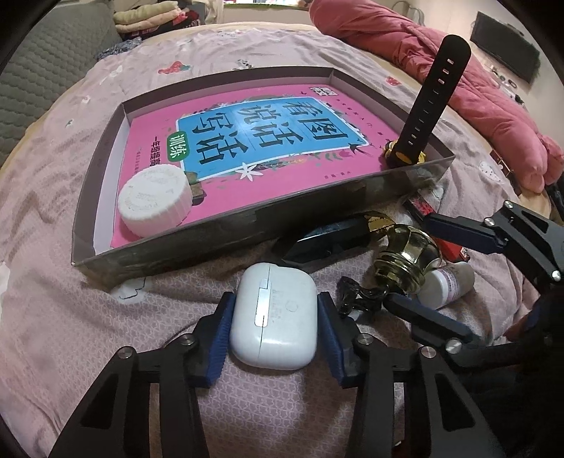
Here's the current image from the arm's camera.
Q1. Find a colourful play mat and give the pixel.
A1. not in this picture

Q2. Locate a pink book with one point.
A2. (x=264, y=148)

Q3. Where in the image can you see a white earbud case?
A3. (x=273, y=317)

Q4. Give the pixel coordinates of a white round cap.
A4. (x=155, y=200)

